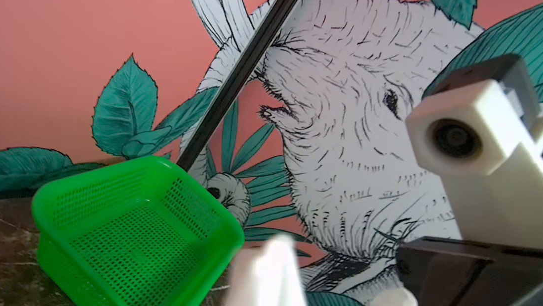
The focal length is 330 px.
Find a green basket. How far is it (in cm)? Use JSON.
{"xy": [141, 240], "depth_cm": 65.3}
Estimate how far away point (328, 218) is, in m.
0.734
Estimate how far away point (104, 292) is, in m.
0.402
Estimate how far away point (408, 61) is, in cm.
65.0
